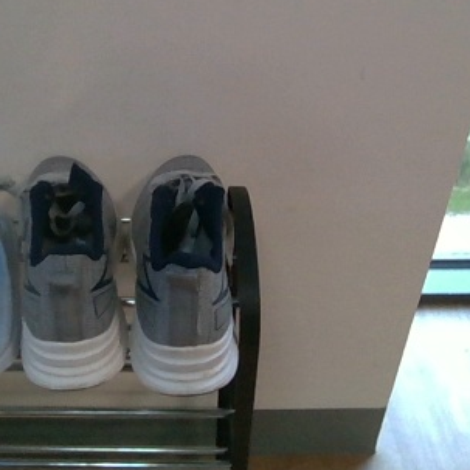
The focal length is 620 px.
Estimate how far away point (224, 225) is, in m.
0.519
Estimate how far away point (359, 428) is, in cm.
94.2
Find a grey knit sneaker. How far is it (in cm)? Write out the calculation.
Location: (73, 343)
Opposite edges: (24, 273), (111, 272)
Apparent size = √((111 - 24)² + (273 - 272)²) = 87 px
True size ≈ 7.2 cm
Distance from the camera = focal length × true size / apparent size = 620 × 7.2 / 87 = 51.3 cm
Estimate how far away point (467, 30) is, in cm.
59.6
